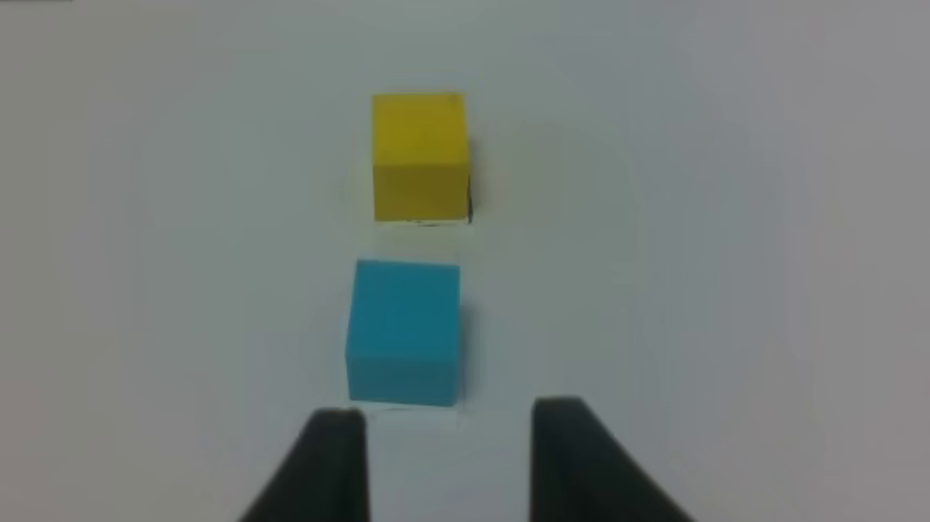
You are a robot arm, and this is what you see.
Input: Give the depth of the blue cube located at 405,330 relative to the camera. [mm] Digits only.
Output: 367
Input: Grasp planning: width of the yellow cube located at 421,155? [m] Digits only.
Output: 0.040
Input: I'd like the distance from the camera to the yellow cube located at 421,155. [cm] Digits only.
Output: 41.8
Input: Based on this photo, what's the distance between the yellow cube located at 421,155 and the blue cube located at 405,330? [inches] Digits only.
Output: 3.3
